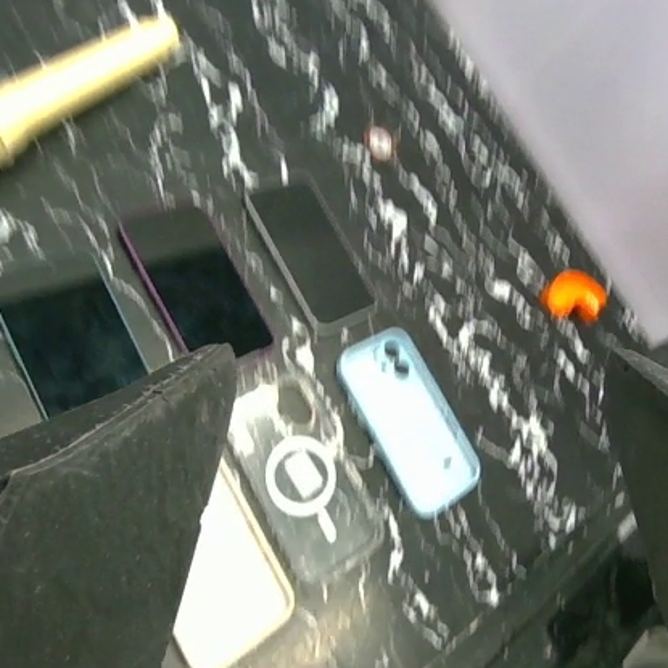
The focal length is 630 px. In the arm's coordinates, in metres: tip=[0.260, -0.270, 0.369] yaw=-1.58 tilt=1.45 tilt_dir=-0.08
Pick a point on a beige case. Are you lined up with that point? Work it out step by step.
Beige case: at (237, 599)
Going straight down, the gripper lands at: (137, 559)
Offset right in the picture ≈ 0.067 m
Offset up in the picture ≈ -0.019 m
Picture right, in the arm's axes = (cos(yaw), sin(yaw)) = (cos(-1.58), sin(-1.58)) = (-0.009, -1.000)
Picture up, in the arm's axes = (-sin(yaw), cos(yaw)) = (1.000, -0.009)
Move = offset right × picture right + offset up × picture up = 0.067 × (-0.009, -1.000) + (-0.019) × (1.000, -0.009) = (-0.020, -0.067) m
New position = tip + move = (0.260, -0.270) + (-0.020, -0.067) = (0.240, -0.337) m
Distance to move = √((-0.020)² + (-0.067)²) = 0.070 m
Lined up (within 0.02 m)? 0.070 ≥ 0.02, so no
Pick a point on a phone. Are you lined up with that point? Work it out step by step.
Phone: at (398, 401)
Going straight down, the gripper lands at: (137, 559)
Offset right in the picture ≈ 0.184 m
Offset up in the picture ≈ 0.145 m
Picture right, in the arm's axes = (cos(yaw), sin(yaw)) = (cos(-1.58), sin(-1.58)) = (-0.009, -1.000)
Picture up, in the arm's axes = (-sin(yaw), cos(yaw)) = (1.000, -0.009)
Move = offset right × picture right + offset up × picture up = 0.184 × (-0.009, -1.000) + 0.145 × (1.000, -0.009) = (0.143, -0.185) m
New position = tip + move = (0.260, -0.270) + (0.143, -0.185) = (0.403, -0.455) m
Distance to move = √(0.143² + (-0.185)²) = 0.234 m
Lined up (within 0.02 m)? 0.234 ≥ 0.02, so no
